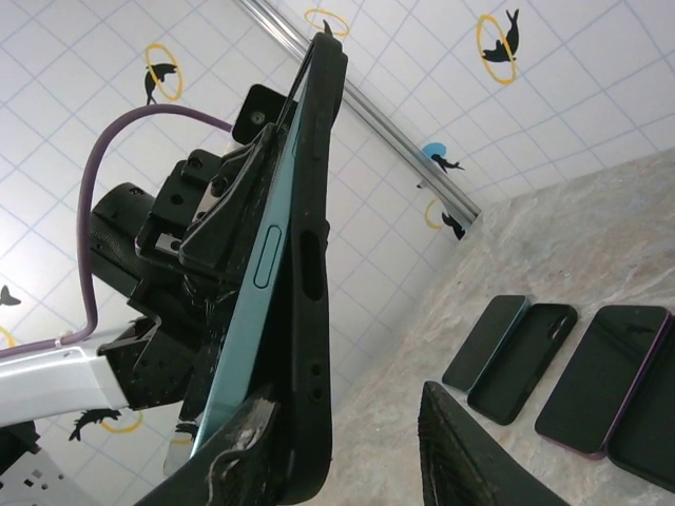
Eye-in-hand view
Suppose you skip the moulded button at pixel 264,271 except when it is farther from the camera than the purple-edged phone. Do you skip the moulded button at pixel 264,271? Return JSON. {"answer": "yes"}
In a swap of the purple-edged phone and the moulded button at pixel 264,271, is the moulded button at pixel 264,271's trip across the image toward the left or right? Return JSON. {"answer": "right"}
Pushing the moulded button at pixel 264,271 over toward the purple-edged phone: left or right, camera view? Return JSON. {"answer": "right"}
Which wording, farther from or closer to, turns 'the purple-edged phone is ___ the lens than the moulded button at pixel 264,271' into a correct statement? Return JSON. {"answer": "farther from"}
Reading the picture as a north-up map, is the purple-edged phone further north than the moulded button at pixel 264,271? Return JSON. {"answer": "no"}
